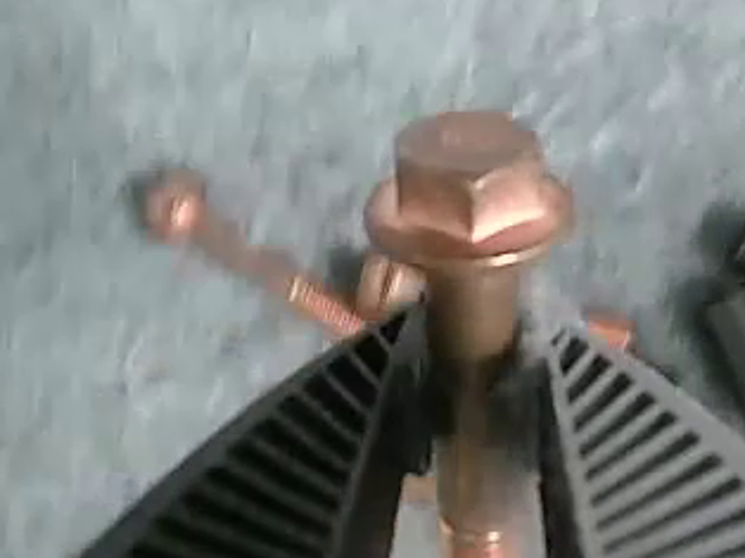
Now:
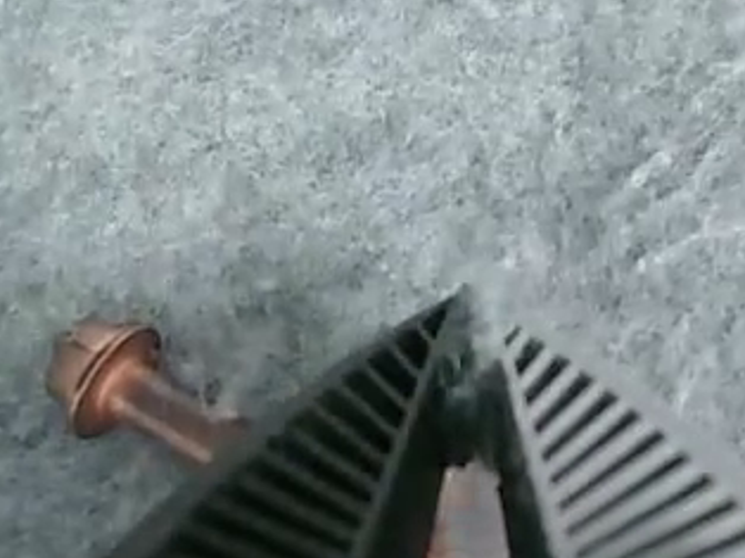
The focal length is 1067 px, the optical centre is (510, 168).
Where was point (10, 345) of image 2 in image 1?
[103, 181]
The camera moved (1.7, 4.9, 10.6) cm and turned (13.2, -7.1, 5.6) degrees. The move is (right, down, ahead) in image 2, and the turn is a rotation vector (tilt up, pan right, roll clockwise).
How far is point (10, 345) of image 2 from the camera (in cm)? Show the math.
In image 1: (103, 181)
Lens distortion: small
Without the rotation = (103, 181) rotated by (-13.2, 7.1, -5.6) degrees = (253, 460)
Disparity in x = 253 − 10 = 243 px
Pixels from centre = 253 − 510 = -257 px
Depth = (focal length × move right − pixels from centre × move ahead) / disparity = (1067 × 1.7 − (-257) × 10.6) / 243 = (1813.9 − (-2724.2)) / 243 = 4538.1 / 243 = 18.7 cm
